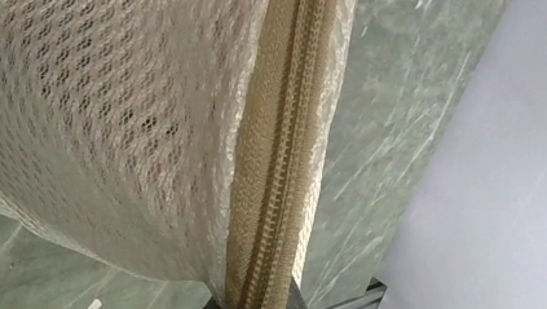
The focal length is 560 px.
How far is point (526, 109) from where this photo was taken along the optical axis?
64.1 centimetres

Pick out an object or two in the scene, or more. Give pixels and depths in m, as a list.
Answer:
- tan zipper [285,144]: 0.094 m

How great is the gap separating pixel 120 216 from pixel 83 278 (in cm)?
20.7

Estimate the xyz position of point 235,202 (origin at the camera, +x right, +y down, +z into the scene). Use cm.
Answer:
(-0.7, 0.9, 10.0)

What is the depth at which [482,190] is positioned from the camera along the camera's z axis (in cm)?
66.3

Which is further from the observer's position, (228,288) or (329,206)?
(329,206)

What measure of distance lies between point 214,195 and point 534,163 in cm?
61.4

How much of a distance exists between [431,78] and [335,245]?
7.36 inches

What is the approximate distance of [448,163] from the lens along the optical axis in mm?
690

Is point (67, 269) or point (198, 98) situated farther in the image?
point (67, 269)

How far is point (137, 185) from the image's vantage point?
4.51 inches

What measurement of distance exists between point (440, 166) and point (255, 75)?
2.086 feet

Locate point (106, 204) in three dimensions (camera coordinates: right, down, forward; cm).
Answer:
(-3.7, 1.1, 12.4)

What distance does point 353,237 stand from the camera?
576mm

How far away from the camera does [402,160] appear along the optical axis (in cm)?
58.5

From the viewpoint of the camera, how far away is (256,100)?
0.10 m

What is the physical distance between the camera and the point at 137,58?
0.371 ft

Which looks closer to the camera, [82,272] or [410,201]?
[82,272]
